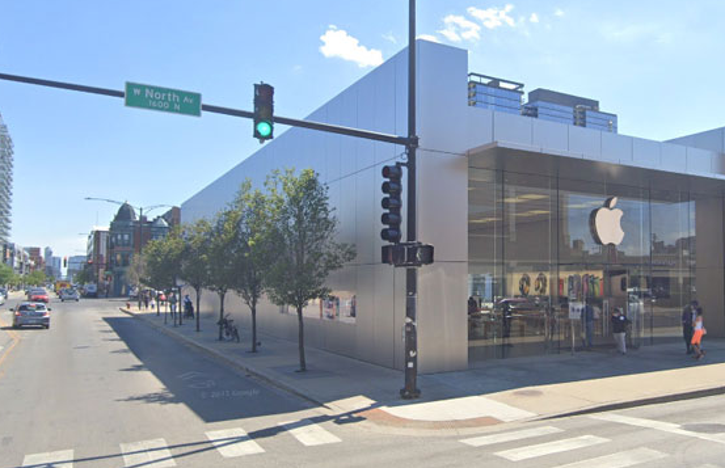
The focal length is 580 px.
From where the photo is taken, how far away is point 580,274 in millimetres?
20850

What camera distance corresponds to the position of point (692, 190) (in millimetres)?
22715

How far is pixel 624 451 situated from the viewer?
8.88 m

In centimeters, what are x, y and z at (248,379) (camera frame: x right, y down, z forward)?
(-317, 403, 1619)

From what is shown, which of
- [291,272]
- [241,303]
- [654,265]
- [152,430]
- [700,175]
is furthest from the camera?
[241,303]

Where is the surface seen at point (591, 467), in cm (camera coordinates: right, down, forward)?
(314, 319, 809)

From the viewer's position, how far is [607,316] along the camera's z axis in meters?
21.9

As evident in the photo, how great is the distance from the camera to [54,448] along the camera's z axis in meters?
9.08

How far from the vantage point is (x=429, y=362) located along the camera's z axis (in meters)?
15.8

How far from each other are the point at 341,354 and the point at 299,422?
28.9ft

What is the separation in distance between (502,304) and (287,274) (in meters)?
7.09

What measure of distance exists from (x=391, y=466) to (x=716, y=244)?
22316 mm

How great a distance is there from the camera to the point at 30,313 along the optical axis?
31.9m

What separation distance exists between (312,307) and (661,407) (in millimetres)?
13142

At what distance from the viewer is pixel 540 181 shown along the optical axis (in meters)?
19.8

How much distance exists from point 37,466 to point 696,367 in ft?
55.3

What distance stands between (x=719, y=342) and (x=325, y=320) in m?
15.8

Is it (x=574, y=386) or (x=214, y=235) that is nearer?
(x=574, y=386)

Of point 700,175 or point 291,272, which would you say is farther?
point 700,175

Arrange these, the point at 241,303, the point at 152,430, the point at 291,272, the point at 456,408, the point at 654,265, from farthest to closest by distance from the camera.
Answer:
the point at 241,303
the point at 654,265
the point at 291,272
the point at 456,408
the point at 152,430

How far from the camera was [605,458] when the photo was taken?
8.56m

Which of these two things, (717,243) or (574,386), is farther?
(717,243)

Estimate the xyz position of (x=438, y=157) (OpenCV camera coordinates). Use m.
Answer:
(2.13, -2.15, 16.28)
